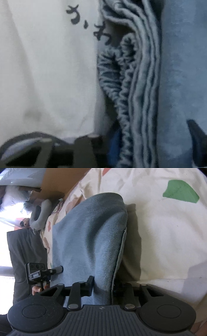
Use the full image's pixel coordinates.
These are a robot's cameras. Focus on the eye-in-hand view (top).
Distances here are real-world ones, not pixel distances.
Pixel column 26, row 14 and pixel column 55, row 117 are 0.066 meters apart.
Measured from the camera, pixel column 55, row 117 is 0.133 meters away.
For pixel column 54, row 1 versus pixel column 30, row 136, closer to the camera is pixel column 30, row 136.
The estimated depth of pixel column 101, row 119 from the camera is 0.161 meters.
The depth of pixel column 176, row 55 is 0.123 meters.
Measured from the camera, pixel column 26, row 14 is 0.124 meters away.
